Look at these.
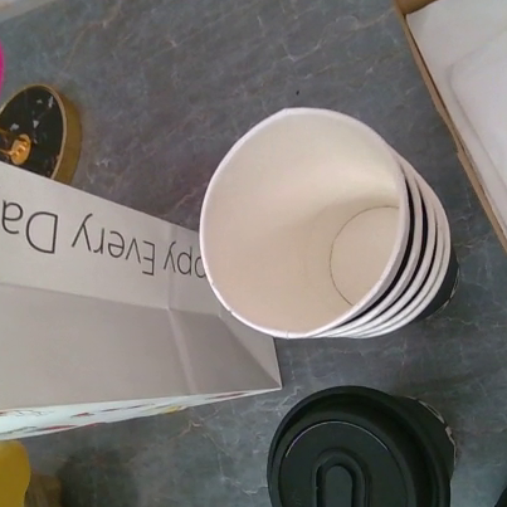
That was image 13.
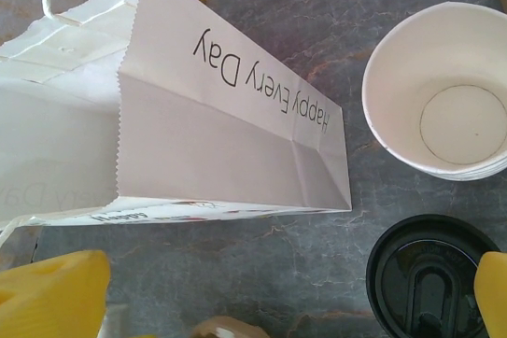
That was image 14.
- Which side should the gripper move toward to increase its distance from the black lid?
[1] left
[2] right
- [1] left
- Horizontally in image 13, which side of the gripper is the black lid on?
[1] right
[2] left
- [1] right
